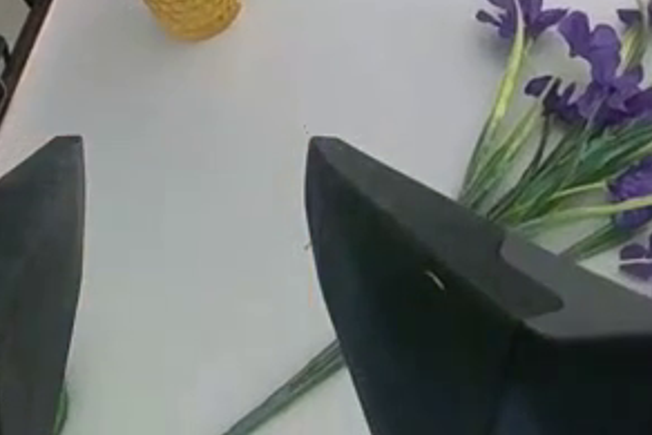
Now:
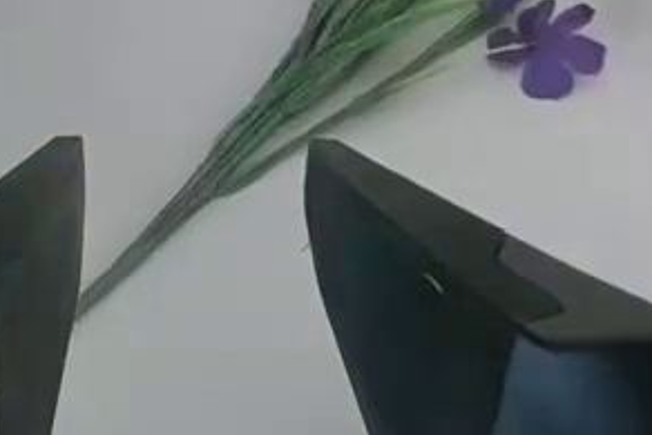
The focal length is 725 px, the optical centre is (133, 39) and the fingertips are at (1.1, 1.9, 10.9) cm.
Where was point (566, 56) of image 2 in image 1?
out of view
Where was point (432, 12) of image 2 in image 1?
[568, 218]
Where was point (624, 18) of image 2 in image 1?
out of view
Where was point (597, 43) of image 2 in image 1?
out of view
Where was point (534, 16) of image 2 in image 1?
out of view
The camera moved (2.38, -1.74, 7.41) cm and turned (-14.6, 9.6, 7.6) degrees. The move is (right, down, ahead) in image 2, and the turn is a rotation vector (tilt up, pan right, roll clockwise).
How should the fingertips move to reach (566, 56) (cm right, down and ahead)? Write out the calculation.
In image 1: out of view, so can't triangulate
Estimated depth: about 25.0 cm
Right of the camera: about 15.1 cm
Down from the camera: about 0.6 cm
Offset = (right, down, depth) - fingertips = (15.1, 0.6, 25.0) - (1.1, 1.9, 10.9) = (14.0, -1.3, 14.1) cm
Would closing now pinch that exact spot? no
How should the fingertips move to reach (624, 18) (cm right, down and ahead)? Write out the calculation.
In image 1: out of view, so can't triangulate
Estimated depth: about 25.6 cm
Right of the camera: about 17.6 cm
Down from the camera: about -0.7 cm
Offset = (right, down, depth) - fingertips = (17.6, -0.7, 25.6) - (1.1, 1.9, 10.9) = (16.5, -2.6, 14.7) cm
Would closing now pinch that exact spot? no
